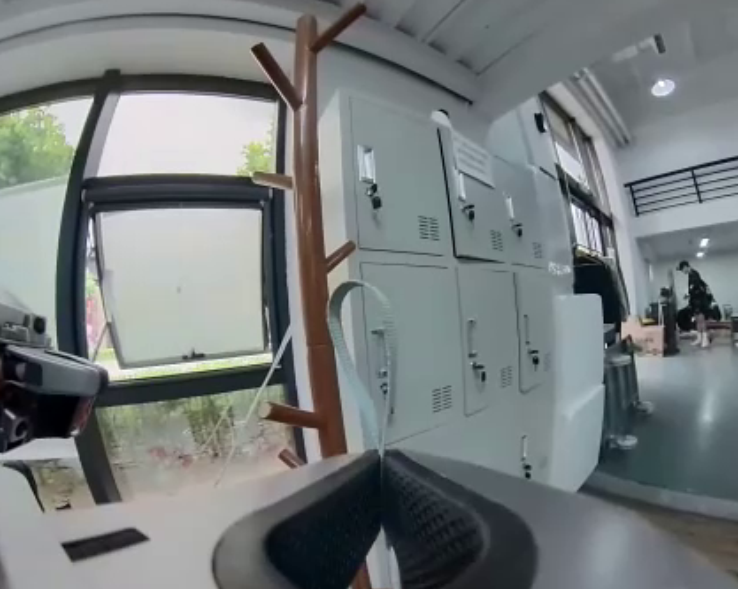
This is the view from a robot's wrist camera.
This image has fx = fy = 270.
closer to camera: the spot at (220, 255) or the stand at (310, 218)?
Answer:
stand at (310, 218)
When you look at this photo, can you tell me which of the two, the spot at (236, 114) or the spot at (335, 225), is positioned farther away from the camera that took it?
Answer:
spot at (236, 114)
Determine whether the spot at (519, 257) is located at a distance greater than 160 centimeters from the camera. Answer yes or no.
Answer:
no
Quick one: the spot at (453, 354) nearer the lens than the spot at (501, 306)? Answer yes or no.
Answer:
yes
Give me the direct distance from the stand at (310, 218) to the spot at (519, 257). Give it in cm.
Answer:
82.8
